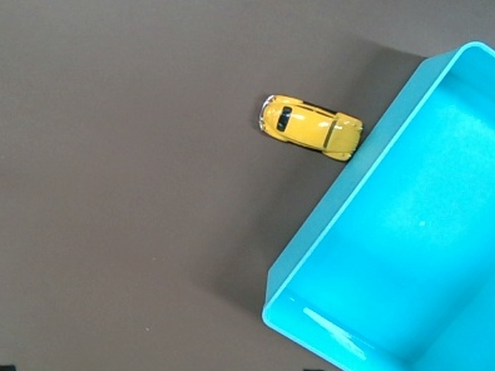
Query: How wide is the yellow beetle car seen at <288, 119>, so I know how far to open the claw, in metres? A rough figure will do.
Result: 0.04 metres
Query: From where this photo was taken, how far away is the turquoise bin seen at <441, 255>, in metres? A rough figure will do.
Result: 0.56 metres
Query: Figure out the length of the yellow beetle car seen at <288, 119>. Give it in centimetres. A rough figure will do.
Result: 11 centimetres
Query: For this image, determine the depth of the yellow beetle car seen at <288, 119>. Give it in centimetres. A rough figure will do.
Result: 51 centimetres
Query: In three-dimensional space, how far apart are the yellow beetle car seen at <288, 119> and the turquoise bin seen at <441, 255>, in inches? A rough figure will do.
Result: 10 inches
